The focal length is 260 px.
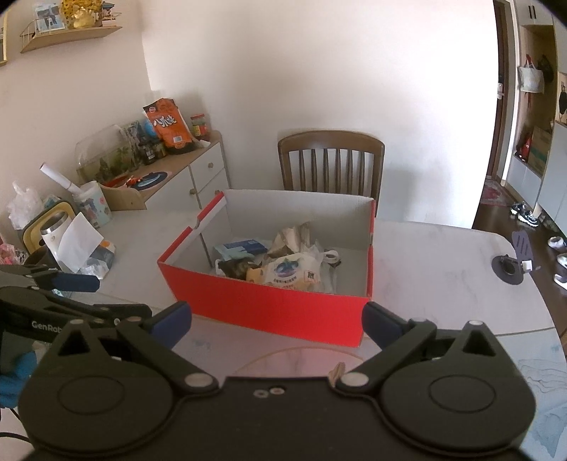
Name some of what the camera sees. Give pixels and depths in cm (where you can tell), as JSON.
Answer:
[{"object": "white insulated mug", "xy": [53, 234], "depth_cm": 44.0}, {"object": "small tan scrap", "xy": [337, 372]}, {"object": "black round phone stand", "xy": [510, 266]}]

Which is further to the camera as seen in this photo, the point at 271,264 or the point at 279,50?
the point at 279,50

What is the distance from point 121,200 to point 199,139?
526mm

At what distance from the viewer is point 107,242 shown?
53.0 cm

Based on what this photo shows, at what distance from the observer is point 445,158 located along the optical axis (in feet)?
3.19

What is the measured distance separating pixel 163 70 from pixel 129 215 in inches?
31.96

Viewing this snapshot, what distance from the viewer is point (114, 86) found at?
2.728 ft

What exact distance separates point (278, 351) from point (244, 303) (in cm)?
8.2

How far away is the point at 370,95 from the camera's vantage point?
91.0 centimetres

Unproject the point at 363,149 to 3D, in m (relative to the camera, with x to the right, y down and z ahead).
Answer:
(0.351, -0.380, 1.003)

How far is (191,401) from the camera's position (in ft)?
0.16

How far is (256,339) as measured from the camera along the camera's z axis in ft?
1.16

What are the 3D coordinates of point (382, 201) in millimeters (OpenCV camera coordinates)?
(504, -191, 1194)

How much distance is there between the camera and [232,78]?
3.230ft

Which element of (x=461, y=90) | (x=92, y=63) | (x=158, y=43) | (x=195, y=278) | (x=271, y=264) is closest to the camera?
(x=195, y=278)

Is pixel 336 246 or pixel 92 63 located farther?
pixel 92 63

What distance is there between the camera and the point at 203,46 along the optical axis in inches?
35.46

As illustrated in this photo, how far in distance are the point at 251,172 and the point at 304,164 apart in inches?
10.89
